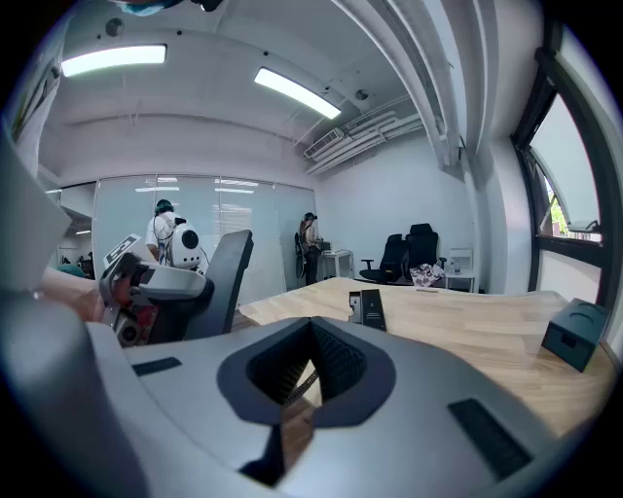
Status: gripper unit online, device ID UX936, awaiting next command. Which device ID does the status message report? UX936
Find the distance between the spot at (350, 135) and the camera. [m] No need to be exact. roughly 2.4 meters
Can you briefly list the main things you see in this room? Wooden table, dark boxes, office chairs, people, window, ceiling lights
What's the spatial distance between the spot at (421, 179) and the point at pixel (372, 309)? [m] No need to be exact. roughly 2.6 meters
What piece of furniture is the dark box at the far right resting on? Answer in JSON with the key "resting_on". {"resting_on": "wooden table"}
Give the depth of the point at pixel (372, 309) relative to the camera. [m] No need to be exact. roughly 0.4 meters
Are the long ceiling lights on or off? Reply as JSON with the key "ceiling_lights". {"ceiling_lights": "on"}
